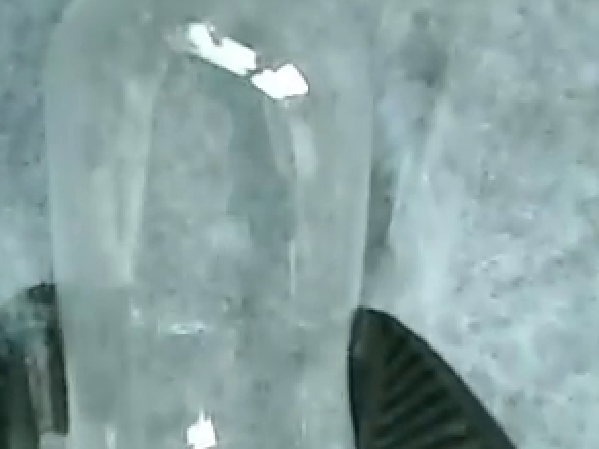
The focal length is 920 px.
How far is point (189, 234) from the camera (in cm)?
12.9
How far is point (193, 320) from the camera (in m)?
0.133
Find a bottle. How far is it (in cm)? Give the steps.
Location: (208, 91)
Endpoints: (52, 229), (364, 229)
Size in the image = 364 - 52 = 312 px
True size: about 4.5 cm
Distance = focal length * true size / size in the image = 920 * 4.5 / 312 = 13.3 cm
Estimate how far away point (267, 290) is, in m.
0.132
